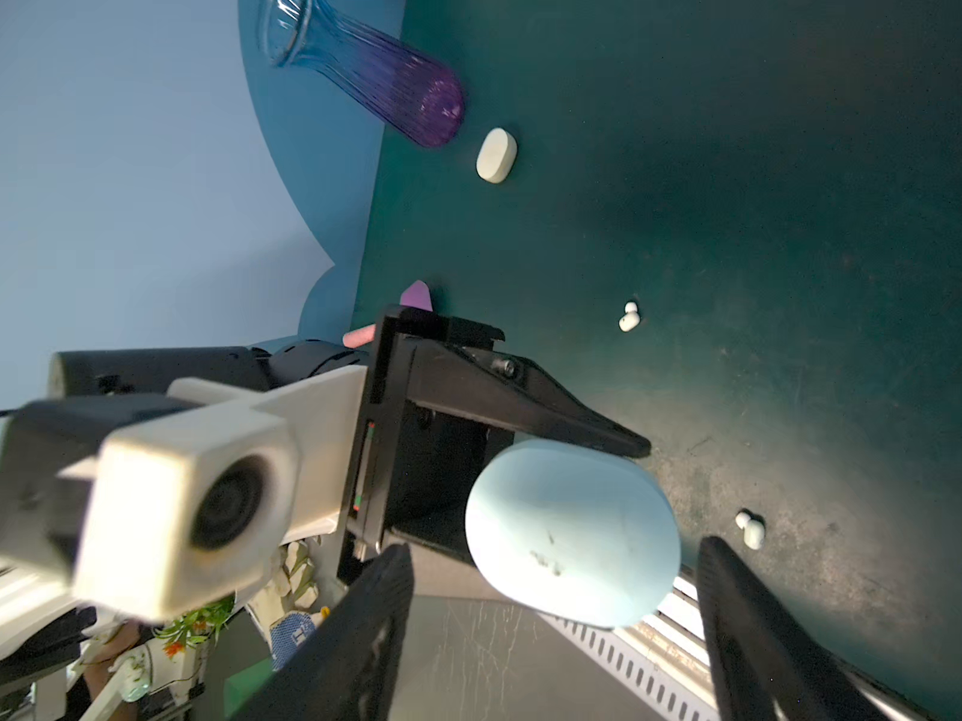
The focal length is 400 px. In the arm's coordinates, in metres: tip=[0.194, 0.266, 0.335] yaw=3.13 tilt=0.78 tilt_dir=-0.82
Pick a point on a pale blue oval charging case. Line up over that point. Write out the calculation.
Pale blue oval charging case: at (573, 536)
Spot straight below the gripper: (587, 548)
Offset right in the image ≈ -0.004 m
Offset up in the image ≈ 0.002 m
Image right, in the arm's axes = (cos(yaw), sin(yaw)) = (cos(3.13), sin(3.13)) = (-1.000, 0.012)
Image up, in the arm's axes = (-sin(yaw), cos(yaw)) = (-0.012, -1.000)
Move = offset right × image right + offset up × image up = -0.004 × (-1.000, 0.012) + 0.002 × (-0.012, -1.000) = (0.004, -0.002) m
Target = tip + move = (0.194, 0.266) + (0.004, -0.002) = (0.198, 0.264) m
Length of the move = √(0.004² + (-0.002)²) = 0.004 m
Lined up before moving (within 0.02 m)? 0.004 < 0.02, so yes
